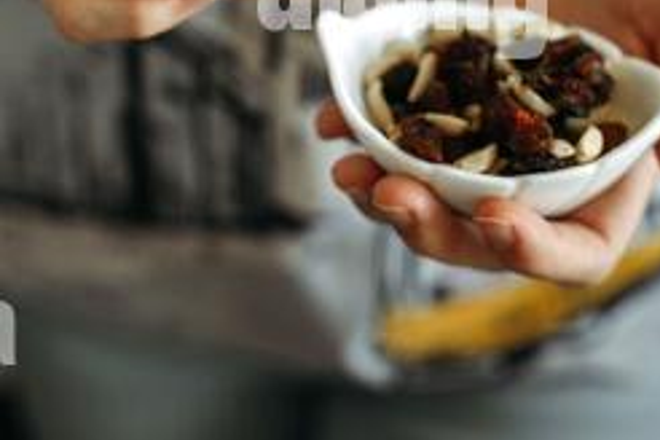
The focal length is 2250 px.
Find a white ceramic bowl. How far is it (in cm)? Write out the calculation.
Pixel: (468, 189)
Edges: (328, 65), (658, 138)
Apparent size = sqrt((658 - 328)**2 + (138 - 65)**2) = 338 px
True size ~ 11.6 cm
Distance from the camera = focal length * true size / apparent size = 2250 * 11.6 / 338 = 77.2 cm
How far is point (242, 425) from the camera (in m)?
1.13
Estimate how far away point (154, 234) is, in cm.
102.3
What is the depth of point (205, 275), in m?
1.03
